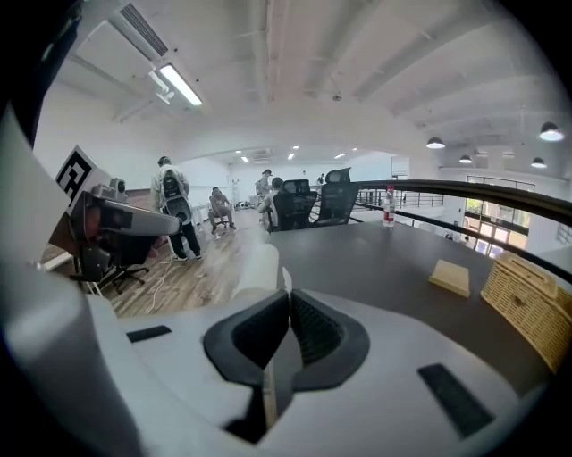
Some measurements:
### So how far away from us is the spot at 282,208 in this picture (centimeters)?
about 149.6 centimeters

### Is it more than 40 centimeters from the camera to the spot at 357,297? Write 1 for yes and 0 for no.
0

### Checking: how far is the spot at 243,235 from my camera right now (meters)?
about 3.160 meters

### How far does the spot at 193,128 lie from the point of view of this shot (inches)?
about 111.8 inches

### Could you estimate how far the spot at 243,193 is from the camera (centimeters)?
about 666.5 centimeters

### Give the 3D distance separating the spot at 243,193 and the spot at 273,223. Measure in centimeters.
about 545.7 centimeters

